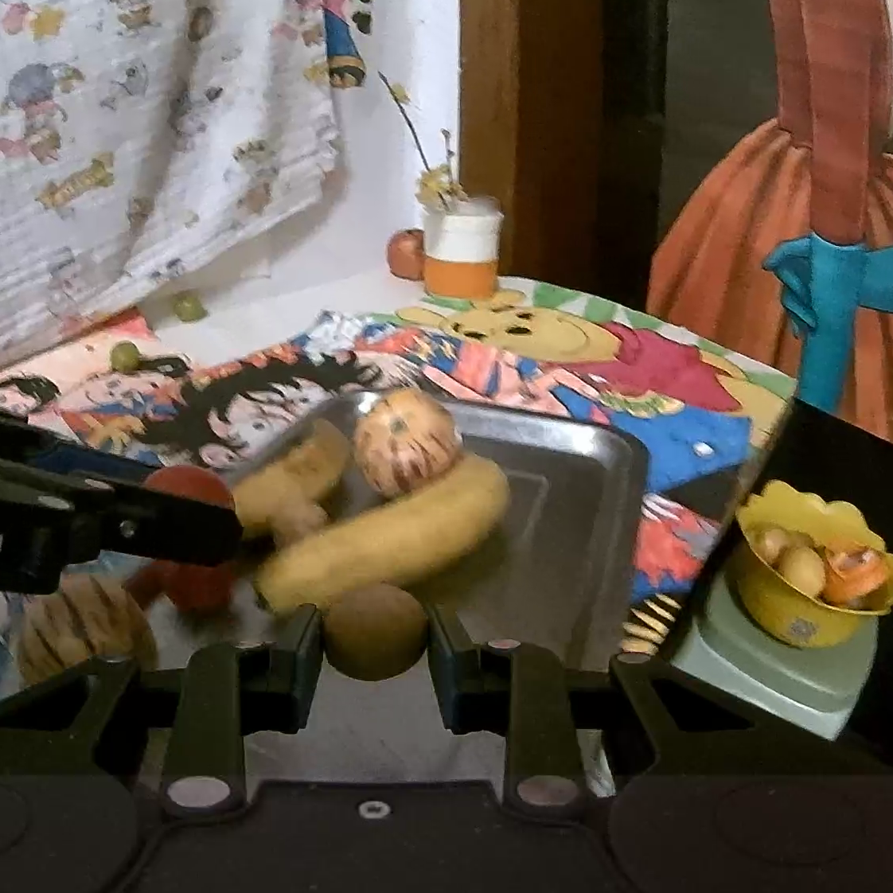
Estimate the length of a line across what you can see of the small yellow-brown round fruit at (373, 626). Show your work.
Physical size ≈ 2.2 cm
Endpoints: (362, 587), (388, 678)
Size in pixels = √((388 - 362)² + (678 - 587)²) = 95 px
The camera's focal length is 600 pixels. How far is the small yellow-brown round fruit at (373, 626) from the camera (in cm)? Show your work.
Distance = focal length × physical size / size in pixels = 600 × 2.2 / 95 = 13.9 cm
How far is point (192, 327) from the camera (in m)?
0.54
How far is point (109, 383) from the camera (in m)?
0.44
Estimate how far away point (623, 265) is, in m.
0.75
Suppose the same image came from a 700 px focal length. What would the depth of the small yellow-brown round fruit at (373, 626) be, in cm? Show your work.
Distance = focal length × physical size / size in pixels = 700 × 2.2 / 95 = 16.2 cm
